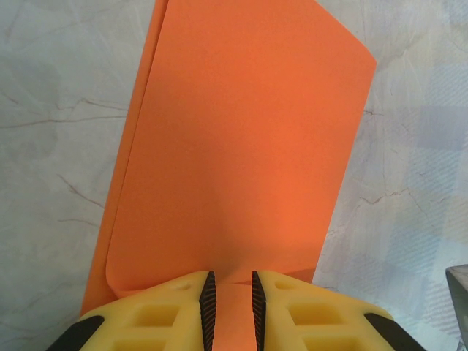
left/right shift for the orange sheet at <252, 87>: 0.7 cm to the right
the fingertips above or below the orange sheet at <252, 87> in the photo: below
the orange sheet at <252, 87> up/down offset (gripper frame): 5.8 cm up
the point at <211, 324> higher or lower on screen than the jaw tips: lower
